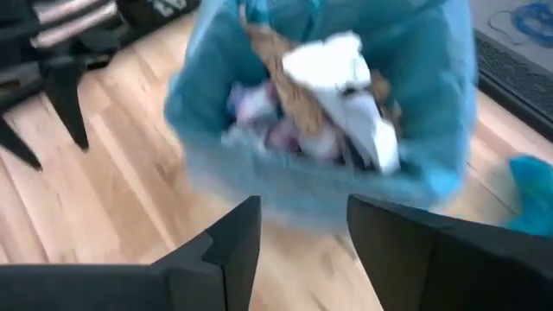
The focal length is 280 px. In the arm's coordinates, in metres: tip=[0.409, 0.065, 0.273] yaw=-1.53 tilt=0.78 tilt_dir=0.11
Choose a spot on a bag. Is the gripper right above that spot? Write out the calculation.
Bag: pixel (416, 31)
Going straight down, the gripper lands at: (300, 257)
Error right in the image ≈ 0.102 m
Error up in the image ≈ 0.167 m
Image right, in the arm's axes = (cos(yaw), sin(yaw)) = (cos(-1.53), sin(-1.53)) = (0.041, -0.999)
Image up, in the arm's axes = (-sin(yaw), cos(yaw)) = (0.999, 0.041)
Move = error right × image right + error up × image up = 0.102 × (0.041, -0.999) + 0.167 × (0.999, 0.041) = (0.171, -0.095) m
Goal = tip + move = (0.409, 0.065) + (0.171, -0.095) = (0.580, -0.030) m
Distance to move = √(0.171² + (-0.095)²) = 0.196 m
Lined up (within 0.02 m)? 0.196 ≥ 0.02, so no
